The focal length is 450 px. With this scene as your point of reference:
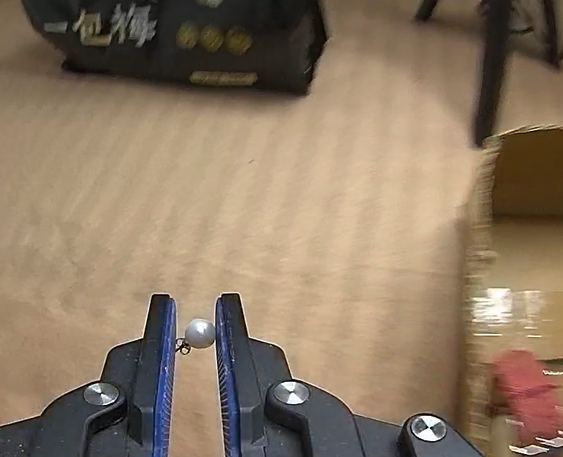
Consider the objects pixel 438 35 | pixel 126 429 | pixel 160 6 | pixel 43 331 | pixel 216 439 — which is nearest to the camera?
pixel 126 429

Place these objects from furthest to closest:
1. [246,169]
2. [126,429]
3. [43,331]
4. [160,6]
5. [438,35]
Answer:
[438,35] → [160,6] → [246,169] → [43,331] → [126,429]

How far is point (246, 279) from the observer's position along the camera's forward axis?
0.689ft

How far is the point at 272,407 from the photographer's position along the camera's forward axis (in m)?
0.081

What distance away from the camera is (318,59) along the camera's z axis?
28.7 centimetres

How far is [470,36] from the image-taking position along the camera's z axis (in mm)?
293

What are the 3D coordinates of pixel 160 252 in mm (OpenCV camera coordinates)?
(-61, 13, 221)

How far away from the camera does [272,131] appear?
257mm

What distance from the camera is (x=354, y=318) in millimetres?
196

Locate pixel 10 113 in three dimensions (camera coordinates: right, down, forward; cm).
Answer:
(-21.0, -8.9, 29.4)

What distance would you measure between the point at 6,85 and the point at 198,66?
18.2 cm

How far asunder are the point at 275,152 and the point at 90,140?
4.87 inches

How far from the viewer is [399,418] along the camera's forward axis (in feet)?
0.558

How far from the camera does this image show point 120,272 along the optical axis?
21.7cm

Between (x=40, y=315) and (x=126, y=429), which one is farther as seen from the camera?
(x=40, y=315)

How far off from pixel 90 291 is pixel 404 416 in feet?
0.530

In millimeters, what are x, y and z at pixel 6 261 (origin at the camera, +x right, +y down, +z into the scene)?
(-160, 22, 225)

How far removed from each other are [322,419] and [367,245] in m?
0.143

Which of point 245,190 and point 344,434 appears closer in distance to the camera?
point 344,434

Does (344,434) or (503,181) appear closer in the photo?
(344,434)

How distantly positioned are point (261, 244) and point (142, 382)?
0.139 metres

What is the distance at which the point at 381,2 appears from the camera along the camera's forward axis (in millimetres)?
322

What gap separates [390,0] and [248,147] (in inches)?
7.51
